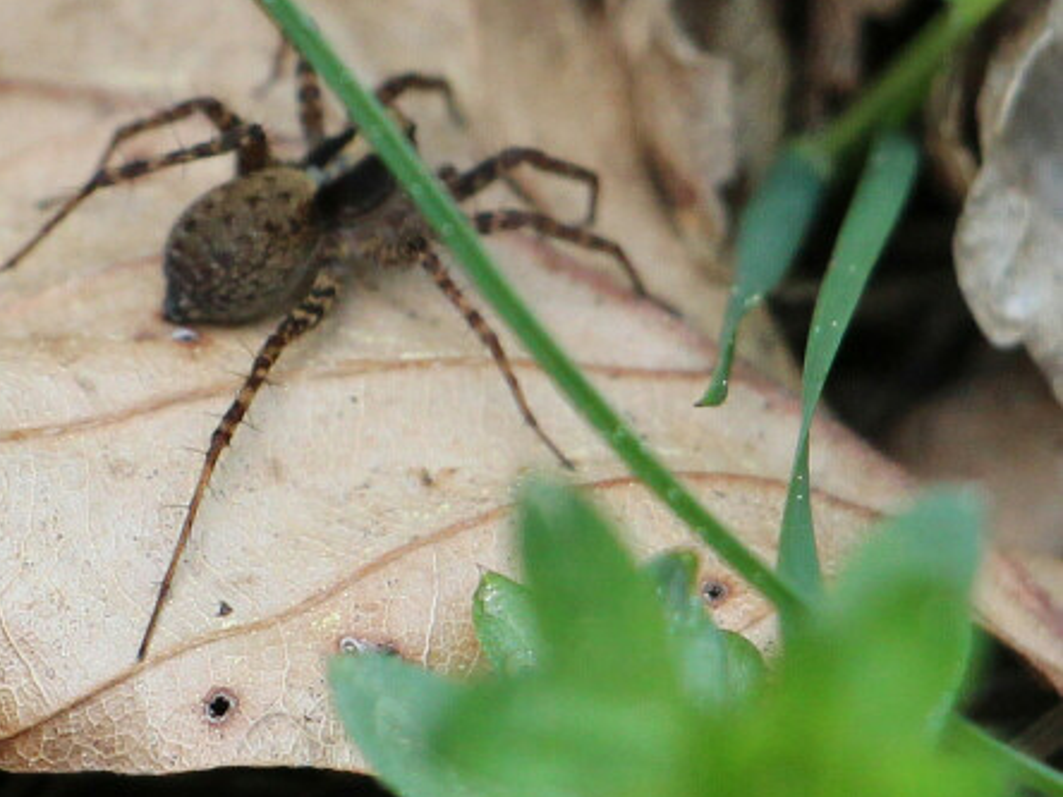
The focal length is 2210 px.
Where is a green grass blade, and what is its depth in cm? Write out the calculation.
Pixel: (836, 321)
Edge pixels: (784, 575), (889, 135)
Apparent size = √((889 − 784)² + (575 − 135)²) = 452 px
Real size ≈ 1.2 cm
Distance = focal length × real size ÷ apparent size = 2210 × 1.2 ÷ 452 = 5.9 cm
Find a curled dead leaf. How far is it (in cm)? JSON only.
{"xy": [707, 34], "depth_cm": 7.0}
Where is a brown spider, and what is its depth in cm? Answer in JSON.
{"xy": [307, 238], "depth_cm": 6.9}
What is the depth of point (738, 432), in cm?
6.1
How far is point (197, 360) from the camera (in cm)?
6.2
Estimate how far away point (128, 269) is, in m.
0.065
